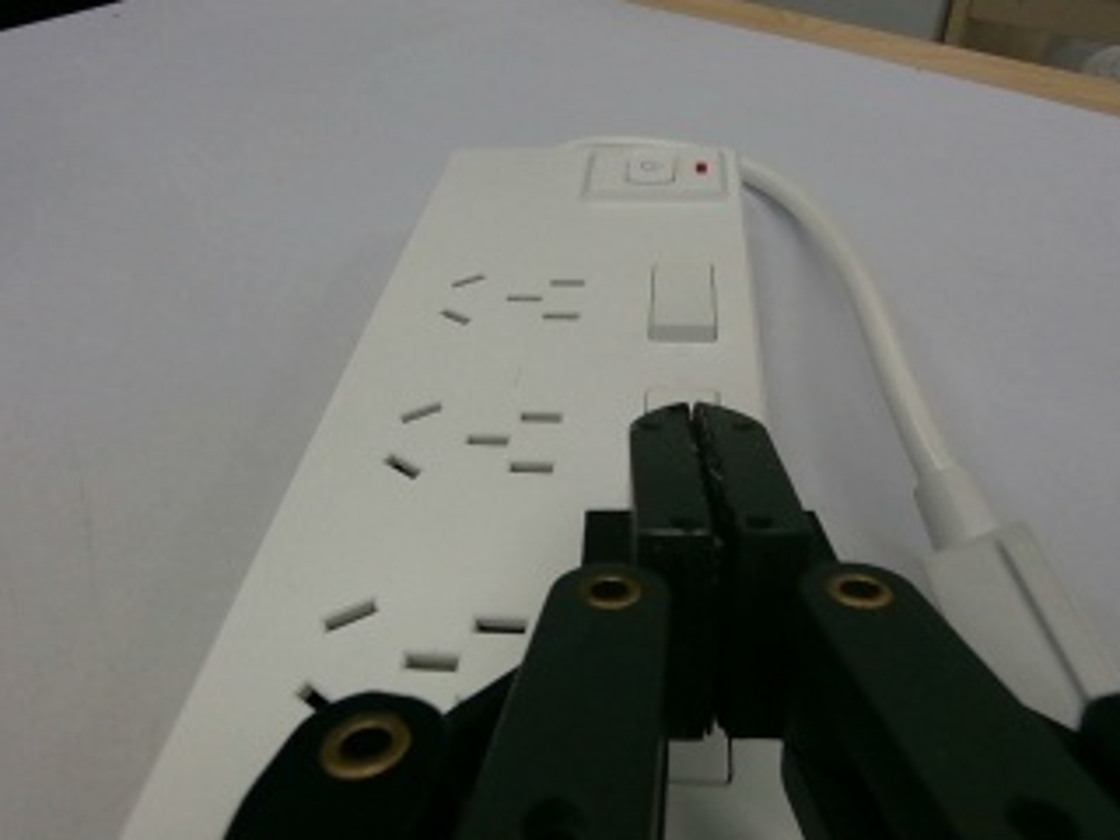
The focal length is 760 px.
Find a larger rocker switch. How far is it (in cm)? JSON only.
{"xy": [680, 302], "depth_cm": 16.5}
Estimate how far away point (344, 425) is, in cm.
14.4
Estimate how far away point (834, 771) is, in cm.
6.4
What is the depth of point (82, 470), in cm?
17.0
